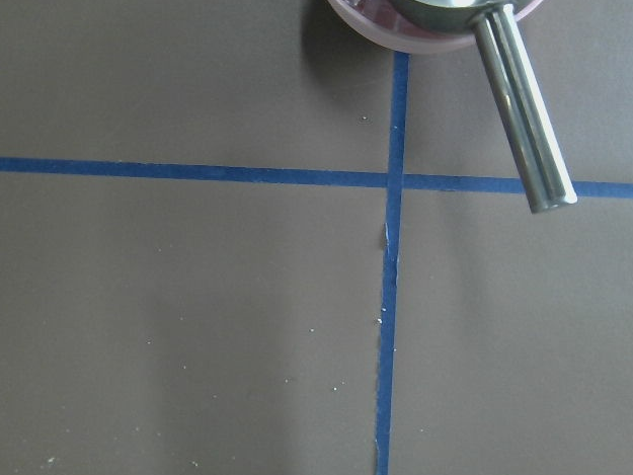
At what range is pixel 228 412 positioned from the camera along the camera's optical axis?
1.059 ft

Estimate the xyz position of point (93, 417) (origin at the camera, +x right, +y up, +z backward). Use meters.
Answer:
(-0.155, -0.125, -0.325)

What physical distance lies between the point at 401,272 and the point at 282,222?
0.288 feet

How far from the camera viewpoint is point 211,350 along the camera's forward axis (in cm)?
32.2

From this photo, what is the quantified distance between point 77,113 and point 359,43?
197 millimetres

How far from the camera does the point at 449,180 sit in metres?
0.314

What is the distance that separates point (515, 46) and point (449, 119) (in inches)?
4.13

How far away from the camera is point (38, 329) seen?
1.064 feet

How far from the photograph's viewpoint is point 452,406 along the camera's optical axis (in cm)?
31.9

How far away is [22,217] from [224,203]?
0.459ft

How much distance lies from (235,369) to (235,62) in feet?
0.684

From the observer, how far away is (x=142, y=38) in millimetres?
316

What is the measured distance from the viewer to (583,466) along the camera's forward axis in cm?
31.8

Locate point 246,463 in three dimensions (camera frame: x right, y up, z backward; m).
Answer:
(-0.048, -0.156, -0.323)

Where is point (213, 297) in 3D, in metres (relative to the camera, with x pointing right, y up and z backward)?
(-0.071, -0.041, -0.320)

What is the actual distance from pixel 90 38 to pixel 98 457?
0.288 metres

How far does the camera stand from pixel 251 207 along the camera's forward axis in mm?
318

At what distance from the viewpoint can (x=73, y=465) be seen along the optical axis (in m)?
0.327
